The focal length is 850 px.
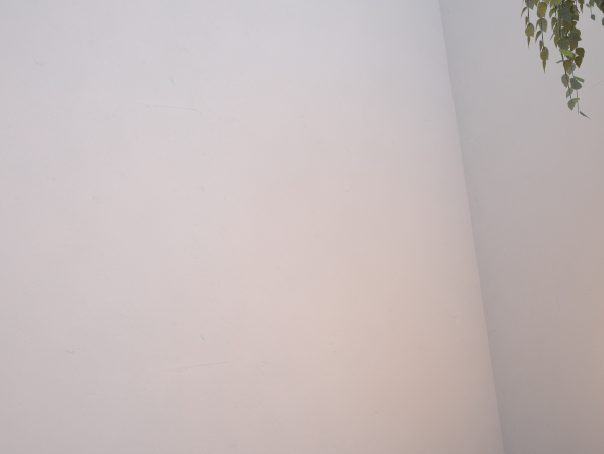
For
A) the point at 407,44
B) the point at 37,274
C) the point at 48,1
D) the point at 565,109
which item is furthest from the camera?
the point at 407,44

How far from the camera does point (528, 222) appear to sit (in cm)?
355

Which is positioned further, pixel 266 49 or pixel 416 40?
pixel 416 40

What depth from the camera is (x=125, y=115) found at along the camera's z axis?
3.07 m

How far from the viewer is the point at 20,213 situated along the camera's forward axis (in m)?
2.82

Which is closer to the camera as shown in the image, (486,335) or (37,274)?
(37,274)

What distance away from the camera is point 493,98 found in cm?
374

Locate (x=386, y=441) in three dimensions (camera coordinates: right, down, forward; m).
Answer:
(0.32, 0.83, 3.31)

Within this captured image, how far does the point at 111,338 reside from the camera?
286 cm

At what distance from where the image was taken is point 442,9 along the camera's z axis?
4.02m

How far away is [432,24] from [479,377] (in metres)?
1.62

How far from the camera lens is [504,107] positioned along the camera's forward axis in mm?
3682

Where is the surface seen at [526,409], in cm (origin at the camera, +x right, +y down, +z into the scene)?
(94, 78, 353)

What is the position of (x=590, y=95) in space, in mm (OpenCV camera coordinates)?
(1105, -537, 3296)

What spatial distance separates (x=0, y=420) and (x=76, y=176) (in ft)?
2.47

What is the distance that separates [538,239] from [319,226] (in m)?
0.91

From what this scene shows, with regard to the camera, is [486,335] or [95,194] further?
[486,335]

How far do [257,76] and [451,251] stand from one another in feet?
3.54

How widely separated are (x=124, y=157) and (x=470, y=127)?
5.03 ft

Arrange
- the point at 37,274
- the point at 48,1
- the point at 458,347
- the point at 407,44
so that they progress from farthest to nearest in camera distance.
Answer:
the point at 407,44
the point at 458,347
the point at 48,1
the point at 37,274

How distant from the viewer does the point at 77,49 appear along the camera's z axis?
304 cm

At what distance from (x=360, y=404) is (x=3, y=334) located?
1.22 meters

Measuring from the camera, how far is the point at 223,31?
335cm
